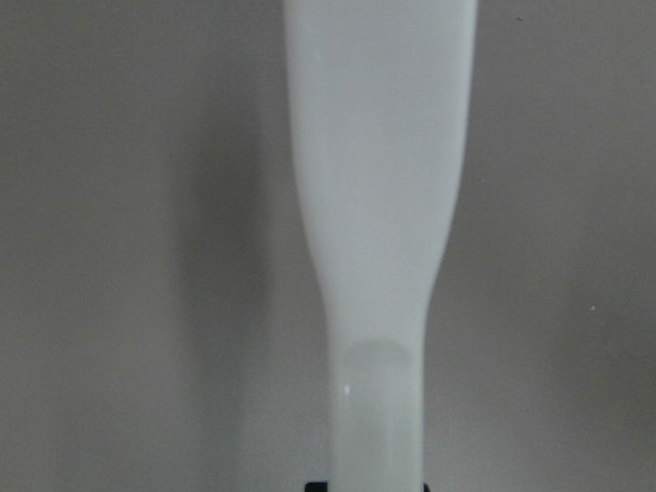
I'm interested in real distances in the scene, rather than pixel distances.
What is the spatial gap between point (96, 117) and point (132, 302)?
0.376 feet

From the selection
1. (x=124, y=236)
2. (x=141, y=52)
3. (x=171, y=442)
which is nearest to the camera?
(x=141, y=52)

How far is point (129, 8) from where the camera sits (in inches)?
10.85

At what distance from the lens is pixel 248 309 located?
0.321m

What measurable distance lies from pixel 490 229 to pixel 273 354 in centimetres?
16.8

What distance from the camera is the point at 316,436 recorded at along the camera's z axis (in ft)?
1.133

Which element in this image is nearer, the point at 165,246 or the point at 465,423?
the point at 165,246

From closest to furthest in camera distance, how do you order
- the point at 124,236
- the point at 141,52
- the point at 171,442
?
1. the point at 141,52
2. the point at 124,236
3. the point at 171,442

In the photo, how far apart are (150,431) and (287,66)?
0.837 feet

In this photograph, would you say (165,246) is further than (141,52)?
Yes

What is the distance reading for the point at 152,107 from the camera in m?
0.288

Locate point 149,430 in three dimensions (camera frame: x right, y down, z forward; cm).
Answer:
(-12.1, 12.5, 33.1)

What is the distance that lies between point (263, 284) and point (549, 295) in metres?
0.198

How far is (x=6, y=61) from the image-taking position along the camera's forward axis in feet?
0.900

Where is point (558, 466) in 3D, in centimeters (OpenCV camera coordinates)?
(17.6, 16.8, 37.5)

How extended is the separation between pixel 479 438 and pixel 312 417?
0.126m

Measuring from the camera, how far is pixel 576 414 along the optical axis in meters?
0.366

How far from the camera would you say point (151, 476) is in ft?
1.112

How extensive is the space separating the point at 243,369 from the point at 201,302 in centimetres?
5.5

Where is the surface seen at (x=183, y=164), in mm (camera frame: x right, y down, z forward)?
(-88, -50, 297)

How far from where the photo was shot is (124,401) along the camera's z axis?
12.80 inches

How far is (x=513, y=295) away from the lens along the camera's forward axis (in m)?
0.340

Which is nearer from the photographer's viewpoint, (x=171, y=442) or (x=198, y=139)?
(x=198, y=139)
